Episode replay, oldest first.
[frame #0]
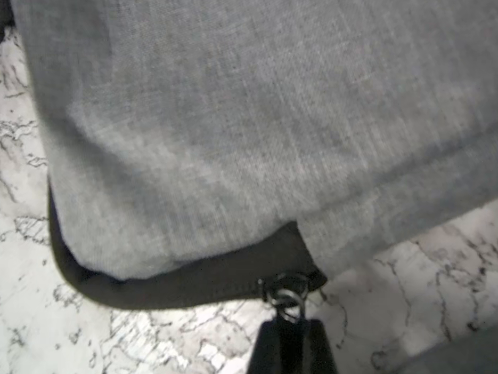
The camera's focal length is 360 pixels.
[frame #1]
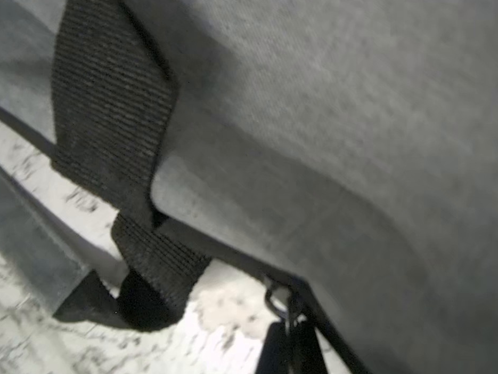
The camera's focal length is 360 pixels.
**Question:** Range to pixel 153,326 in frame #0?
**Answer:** 13 cm

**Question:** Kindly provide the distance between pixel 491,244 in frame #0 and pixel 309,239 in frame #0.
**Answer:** 5 cm

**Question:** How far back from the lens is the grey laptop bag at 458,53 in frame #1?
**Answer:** 7 cm

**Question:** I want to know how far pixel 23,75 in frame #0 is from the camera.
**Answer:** 16 cm

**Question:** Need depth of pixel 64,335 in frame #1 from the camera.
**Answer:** 17 cm

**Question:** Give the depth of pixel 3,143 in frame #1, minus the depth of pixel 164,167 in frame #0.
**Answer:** 6 cm

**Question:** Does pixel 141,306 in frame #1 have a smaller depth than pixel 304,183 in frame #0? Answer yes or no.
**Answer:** No

